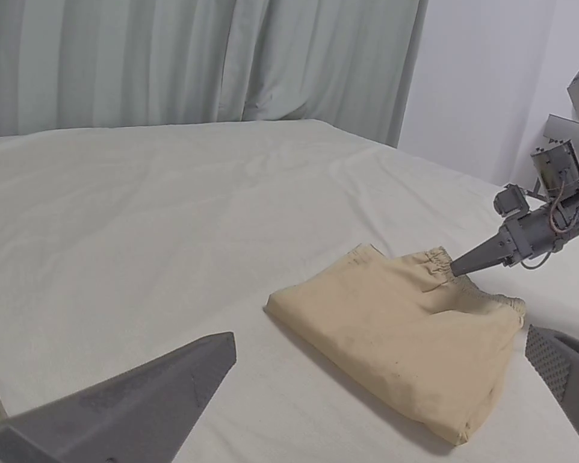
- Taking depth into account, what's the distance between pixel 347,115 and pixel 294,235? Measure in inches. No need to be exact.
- 57 in
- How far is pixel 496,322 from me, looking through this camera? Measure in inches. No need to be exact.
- 12 in from the camera.
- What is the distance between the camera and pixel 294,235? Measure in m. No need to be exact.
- Around 0.55 m.
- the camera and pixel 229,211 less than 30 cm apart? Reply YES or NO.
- NO.
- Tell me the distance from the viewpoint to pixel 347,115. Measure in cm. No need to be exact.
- Looks like 177 cm.
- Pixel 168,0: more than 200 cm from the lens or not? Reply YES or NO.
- NO.
